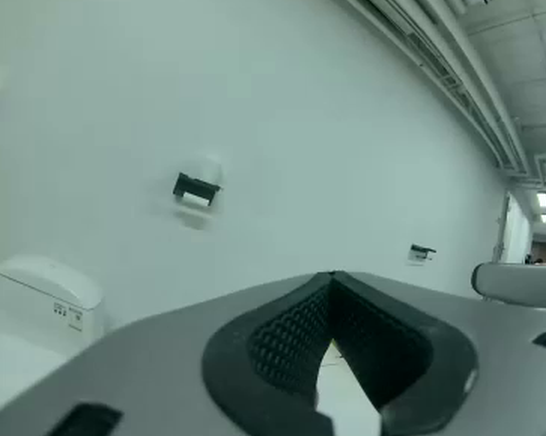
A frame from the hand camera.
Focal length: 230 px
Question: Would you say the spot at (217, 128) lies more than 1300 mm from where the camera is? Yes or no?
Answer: no

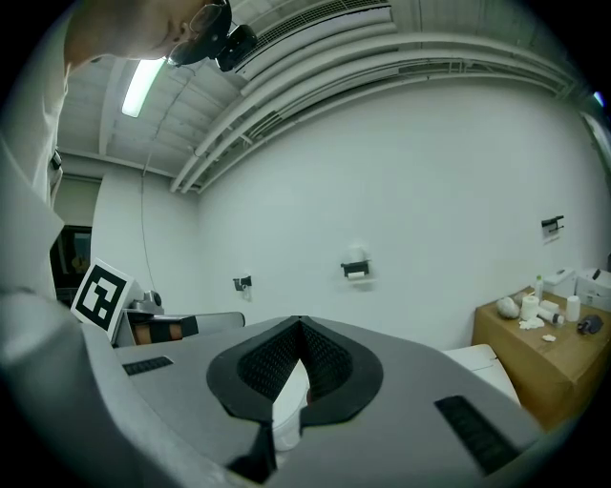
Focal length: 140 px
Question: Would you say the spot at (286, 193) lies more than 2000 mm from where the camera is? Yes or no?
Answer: no

